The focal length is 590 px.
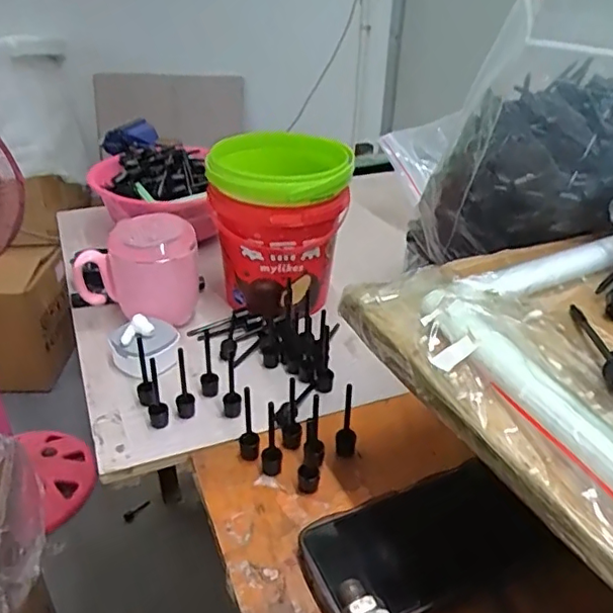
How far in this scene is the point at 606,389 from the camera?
0.294 meters

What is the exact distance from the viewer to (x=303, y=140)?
0.603 metres

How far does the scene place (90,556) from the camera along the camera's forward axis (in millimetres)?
1189

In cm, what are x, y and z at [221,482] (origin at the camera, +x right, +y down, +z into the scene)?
(-6.0, 12.4, 41.9)

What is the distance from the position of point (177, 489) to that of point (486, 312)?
1128mm

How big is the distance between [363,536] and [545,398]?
160mm

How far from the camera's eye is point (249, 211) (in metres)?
0.520

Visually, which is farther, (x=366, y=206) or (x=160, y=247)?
(x=366, y=206)

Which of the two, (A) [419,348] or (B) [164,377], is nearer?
(A) [419,348]

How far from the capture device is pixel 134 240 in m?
0.524

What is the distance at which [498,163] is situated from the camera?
440mm

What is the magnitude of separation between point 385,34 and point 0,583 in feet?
5.514

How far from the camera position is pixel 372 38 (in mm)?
1712

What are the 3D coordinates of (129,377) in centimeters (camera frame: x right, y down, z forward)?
(-15.1, 6.1, 50.5)

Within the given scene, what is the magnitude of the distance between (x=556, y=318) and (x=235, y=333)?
0.987ft

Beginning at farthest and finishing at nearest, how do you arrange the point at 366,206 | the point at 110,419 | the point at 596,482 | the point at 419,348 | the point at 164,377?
the point at 366,206 > the point at 164,377 > the point at 110,419 > the point at 419,348 > the point at 596,482

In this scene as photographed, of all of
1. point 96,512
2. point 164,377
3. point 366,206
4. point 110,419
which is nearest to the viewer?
point 110,419

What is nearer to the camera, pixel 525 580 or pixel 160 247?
pixel 525 580

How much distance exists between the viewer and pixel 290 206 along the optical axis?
514mm

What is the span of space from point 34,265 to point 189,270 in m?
1.119

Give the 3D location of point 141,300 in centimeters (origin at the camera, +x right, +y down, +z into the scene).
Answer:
(-16.4, -0.6, 58.7)

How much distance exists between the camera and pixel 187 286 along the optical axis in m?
0.586

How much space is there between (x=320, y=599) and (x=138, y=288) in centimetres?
33.6
